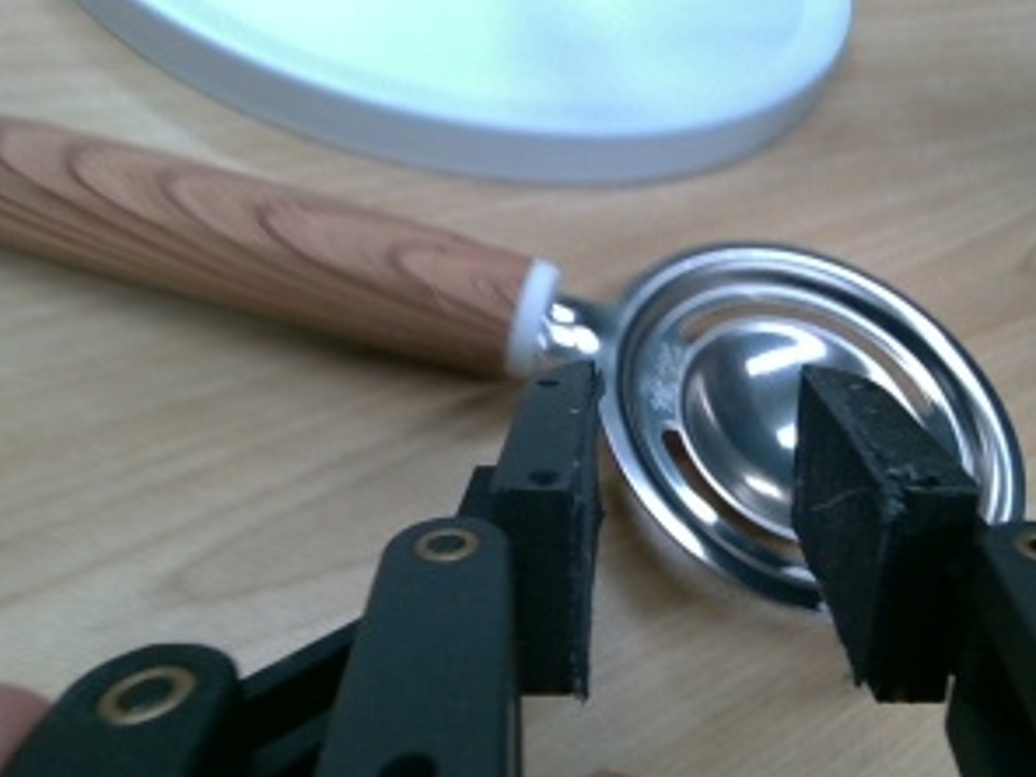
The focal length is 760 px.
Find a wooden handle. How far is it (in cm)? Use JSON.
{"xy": [243, 243], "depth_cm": 10.9}
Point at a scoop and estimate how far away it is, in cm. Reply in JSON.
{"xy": [743, 313], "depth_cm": 12.7}
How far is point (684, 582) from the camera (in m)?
0.115
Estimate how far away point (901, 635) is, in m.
0.072
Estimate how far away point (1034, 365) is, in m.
0.165
